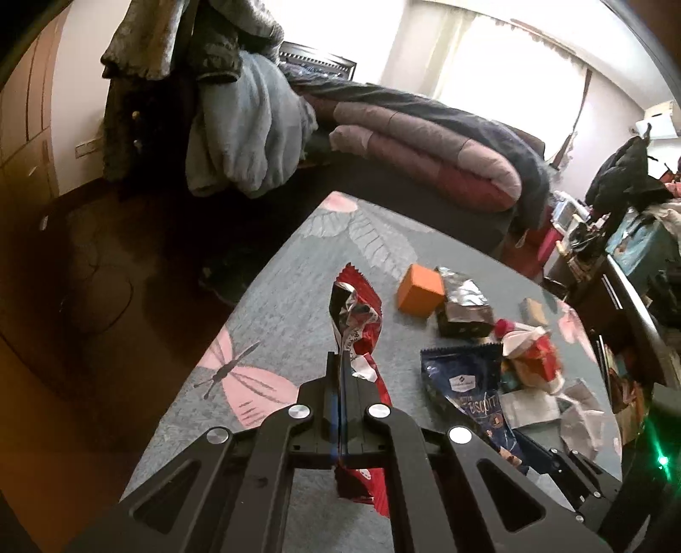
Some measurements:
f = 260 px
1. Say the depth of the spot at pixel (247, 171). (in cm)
46.4 centimeters.
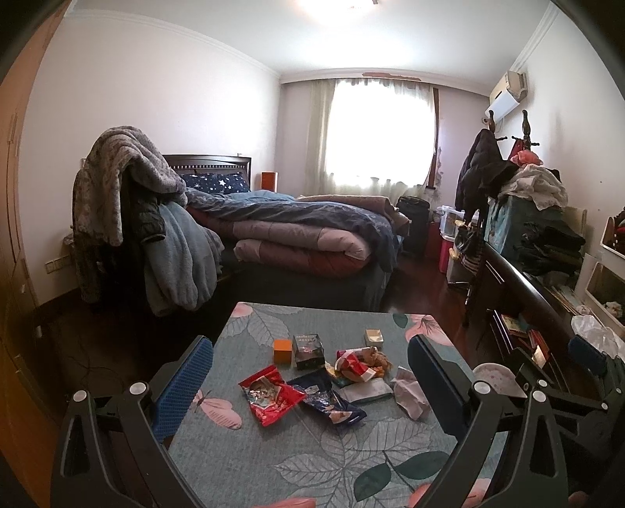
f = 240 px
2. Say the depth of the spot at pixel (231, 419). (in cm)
31.3 centimeters.
